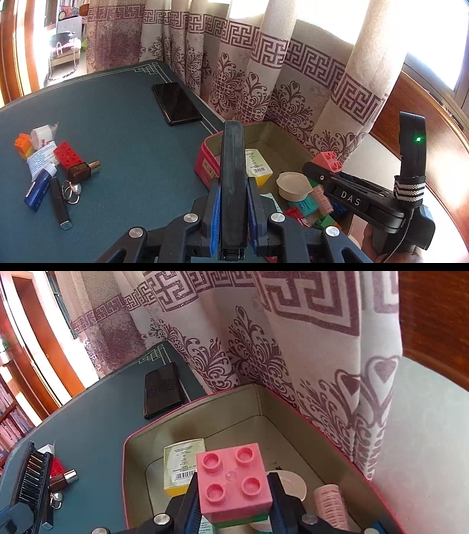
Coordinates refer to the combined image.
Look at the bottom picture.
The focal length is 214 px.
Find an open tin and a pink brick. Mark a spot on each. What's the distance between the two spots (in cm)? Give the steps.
Open tin: pixel (128, 465), depth ≈ 20.7 cm
Pink brick: pixel (233, 482), depth ≈ 9.7 cm
Difference in the image plane ≈ 11.5 cm
Depth difference = 20.7 − 9.7 = 11.0 cm
Distance = √(difference in the image plane² + depth difference²) = √(11.5² + 11.0²) = 15.9 cm
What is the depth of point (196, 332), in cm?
19.8
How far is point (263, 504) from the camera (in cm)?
9.1
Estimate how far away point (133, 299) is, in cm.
47.3
